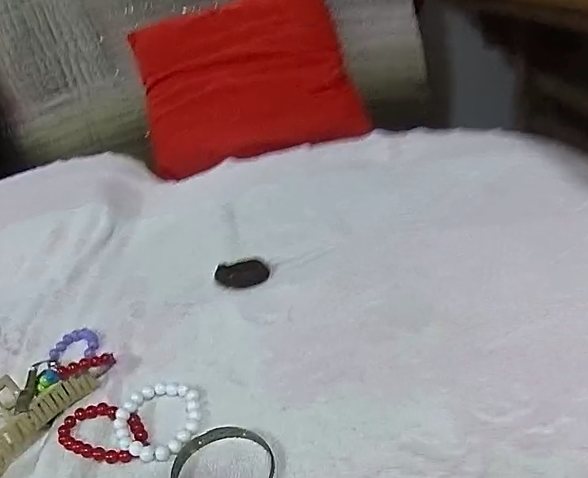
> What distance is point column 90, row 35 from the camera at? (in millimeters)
959 mm
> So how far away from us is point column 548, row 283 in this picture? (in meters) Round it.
0.38 m
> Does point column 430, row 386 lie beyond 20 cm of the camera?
yes
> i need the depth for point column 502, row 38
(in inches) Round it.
40 in
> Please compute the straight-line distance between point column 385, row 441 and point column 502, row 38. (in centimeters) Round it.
105 cm
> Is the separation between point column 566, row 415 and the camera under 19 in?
yes
